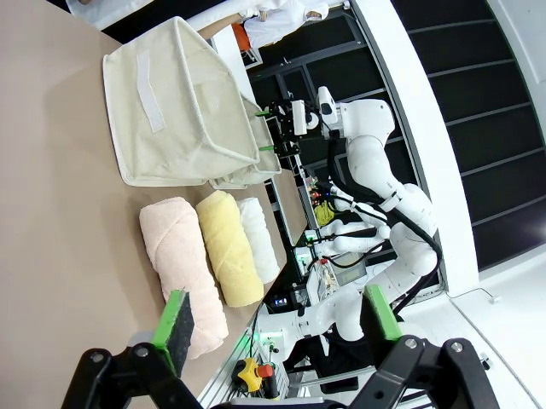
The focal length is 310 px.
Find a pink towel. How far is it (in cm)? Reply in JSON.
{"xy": [183, 256], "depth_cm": 37.6}
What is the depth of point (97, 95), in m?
0.37
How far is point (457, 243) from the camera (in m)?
3.73
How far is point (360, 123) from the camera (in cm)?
69.7
